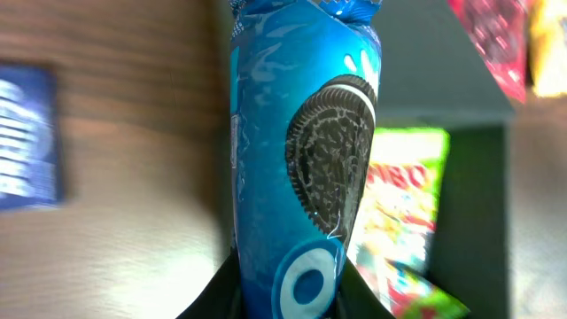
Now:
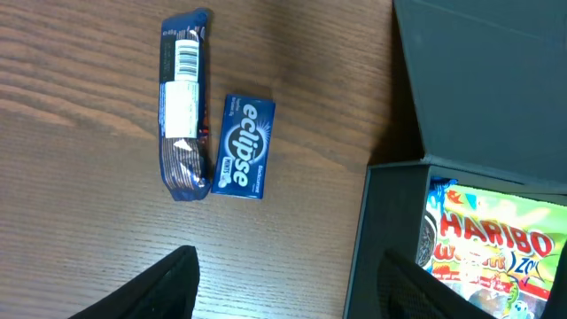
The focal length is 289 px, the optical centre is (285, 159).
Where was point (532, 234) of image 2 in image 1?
[407, 168]
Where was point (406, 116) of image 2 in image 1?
hidden
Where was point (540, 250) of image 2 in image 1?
[418, 183]
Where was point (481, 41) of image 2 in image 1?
out of view
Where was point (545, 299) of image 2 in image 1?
[429, 229]
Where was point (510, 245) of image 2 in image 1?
[387, 184]
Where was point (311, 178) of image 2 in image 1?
[136, 160]
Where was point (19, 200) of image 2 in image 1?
out of view
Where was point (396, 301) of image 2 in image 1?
on the gripper
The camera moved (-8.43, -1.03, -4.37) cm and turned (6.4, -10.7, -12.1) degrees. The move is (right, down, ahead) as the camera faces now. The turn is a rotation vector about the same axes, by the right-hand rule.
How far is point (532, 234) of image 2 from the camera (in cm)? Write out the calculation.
Match in image 1: (407, 168)
Lens distortion: small
Corrected for the turn = (407, 168) rotated by (-6.4, 10.7, 12.1) degrees = (470, 238)
Disparity in x = 470 - 532 = -62 px
Pixels from centre = 470 - 285 = 185 px
Depth = (focal length * move right - pixels from centre * move ahead) / disparity = (289 * (-8.43) - 185 * (-4.37)) / (-62) = (-2436.27 - (-808.45)) / (-62) = -1627.82 / (-62) = 26.3 cm
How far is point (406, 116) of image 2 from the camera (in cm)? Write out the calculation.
Match in image 1: hidden, so can't triangulate
Depth by eye ≈ 26.7 cm
